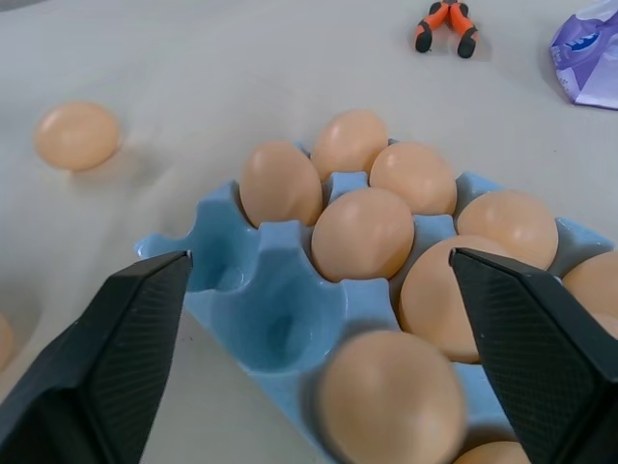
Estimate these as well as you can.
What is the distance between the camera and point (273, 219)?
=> around 0.182 meters
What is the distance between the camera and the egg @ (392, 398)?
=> around 0.114 meters
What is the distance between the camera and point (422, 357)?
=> around 0.120 meters
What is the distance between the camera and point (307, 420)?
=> around 0.117 meters
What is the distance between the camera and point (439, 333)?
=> around 0.138 meters
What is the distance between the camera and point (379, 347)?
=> around 0.119 meters
